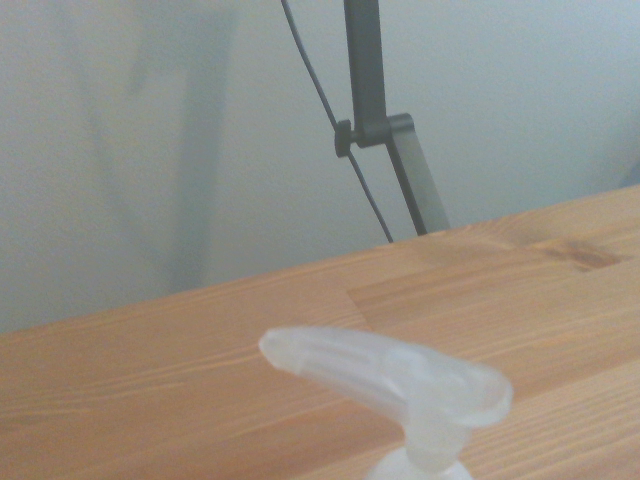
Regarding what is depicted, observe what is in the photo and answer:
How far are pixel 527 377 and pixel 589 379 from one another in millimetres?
34

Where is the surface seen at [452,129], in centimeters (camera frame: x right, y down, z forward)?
(19.6, -16.4, 89.9)

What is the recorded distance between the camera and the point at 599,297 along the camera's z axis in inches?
16.28

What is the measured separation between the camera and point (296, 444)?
31.1 centimetres

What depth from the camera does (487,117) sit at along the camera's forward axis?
35.91 inches

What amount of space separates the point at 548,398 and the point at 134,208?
57.9 cm

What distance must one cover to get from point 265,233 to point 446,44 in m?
0.358

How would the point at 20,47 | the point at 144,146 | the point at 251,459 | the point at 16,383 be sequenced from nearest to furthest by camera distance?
1. the point at 251,459
2. the point at 16,383
3. the point at 20,47
4. the point at 144,146

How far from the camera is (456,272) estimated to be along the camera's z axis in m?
0.444

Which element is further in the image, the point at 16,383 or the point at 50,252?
the point at 50,252

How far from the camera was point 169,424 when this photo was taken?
1.060 feet

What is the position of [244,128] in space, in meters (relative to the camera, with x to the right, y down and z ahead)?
(-0.096, -0.143, 0.774)

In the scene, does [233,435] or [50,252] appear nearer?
[233,435]

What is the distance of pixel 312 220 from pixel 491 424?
59.1 centimetres

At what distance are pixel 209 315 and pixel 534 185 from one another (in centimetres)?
77.1

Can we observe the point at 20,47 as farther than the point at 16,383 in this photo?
Yes

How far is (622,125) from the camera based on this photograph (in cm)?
103.5

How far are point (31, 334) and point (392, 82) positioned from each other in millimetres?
583

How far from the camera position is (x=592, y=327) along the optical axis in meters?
0.386

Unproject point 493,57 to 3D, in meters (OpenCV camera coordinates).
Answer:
(0.245, -0.258, 0.861)

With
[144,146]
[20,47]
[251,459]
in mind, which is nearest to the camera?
[251,459]

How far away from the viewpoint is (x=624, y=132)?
104.6 cm

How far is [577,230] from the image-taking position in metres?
0.496
